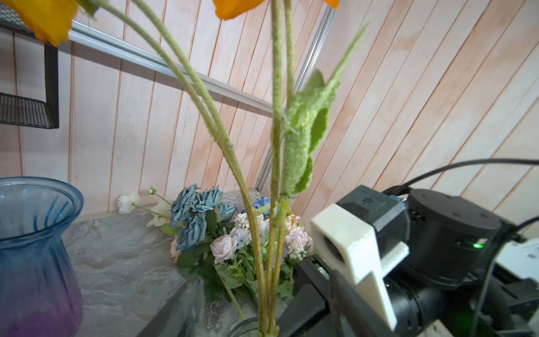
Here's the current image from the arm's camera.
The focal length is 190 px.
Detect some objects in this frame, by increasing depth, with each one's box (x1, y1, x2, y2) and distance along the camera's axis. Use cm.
white artificial flower: [210, 234, 237, 264]; 38.0 cm
blue artificial flower: [177, 213, 207, 251]; 39.3 cm
blue artificial flower: [170, 184, 197, 227]; 40.2 cm
white artificial flower: [230, 227, 251, 249]; 42.4 cm
blue artificial flower: [191, 186, 222, 212]; 42.9 cm
white artificial flower: [170, 235, 181, 263]; 43.9 cm
white artificial flower: [234, 213, 249, 229]; 44.6 cm
blue artificial flower: [218, 202, 237, 221]; 46.9 cm
white artificial flower: [117, 192, 140, 214]; 51.4 cm
white artificial flower: [147, 200, 171, 227]; 55.2 cm

